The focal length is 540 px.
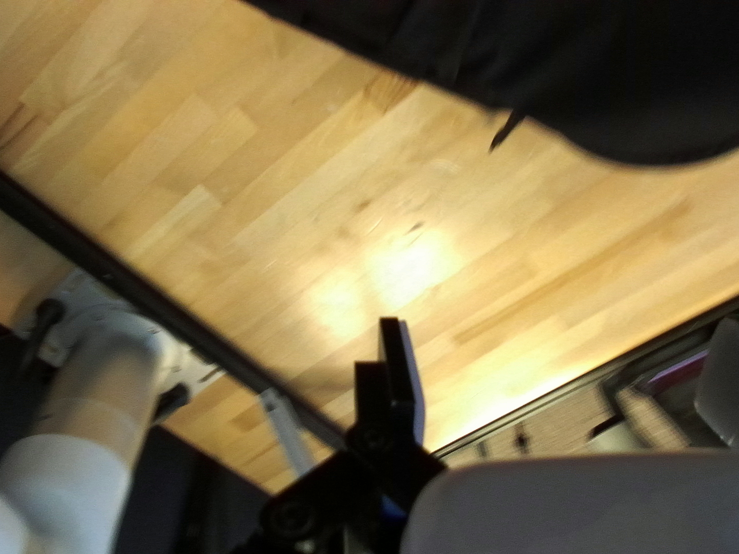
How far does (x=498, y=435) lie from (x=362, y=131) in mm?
420

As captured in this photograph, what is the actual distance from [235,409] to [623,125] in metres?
0.50

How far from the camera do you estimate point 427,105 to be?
448 millimetres

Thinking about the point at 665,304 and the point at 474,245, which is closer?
the point at 474,245

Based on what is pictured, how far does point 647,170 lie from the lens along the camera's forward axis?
1.599ft

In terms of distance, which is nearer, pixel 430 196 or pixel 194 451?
pixel 430 196

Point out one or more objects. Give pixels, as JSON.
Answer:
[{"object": "backpack", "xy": [599, 73]}]

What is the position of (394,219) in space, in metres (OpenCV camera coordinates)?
(0.023, -0.053, 0.506)

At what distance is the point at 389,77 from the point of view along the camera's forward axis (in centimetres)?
43.4

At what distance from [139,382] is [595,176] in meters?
0.46

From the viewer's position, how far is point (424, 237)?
518mm

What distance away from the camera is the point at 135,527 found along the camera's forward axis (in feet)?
2.00

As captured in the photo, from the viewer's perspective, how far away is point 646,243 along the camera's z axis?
53.5 centimetres

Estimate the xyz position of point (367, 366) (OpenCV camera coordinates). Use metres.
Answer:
(-0.001, 0.022, 0.132)

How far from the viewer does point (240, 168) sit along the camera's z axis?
1.541 feet

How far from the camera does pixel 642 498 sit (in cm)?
7.3

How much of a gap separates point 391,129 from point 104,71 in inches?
9.19

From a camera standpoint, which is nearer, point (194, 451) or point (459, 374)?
point (459, 374)
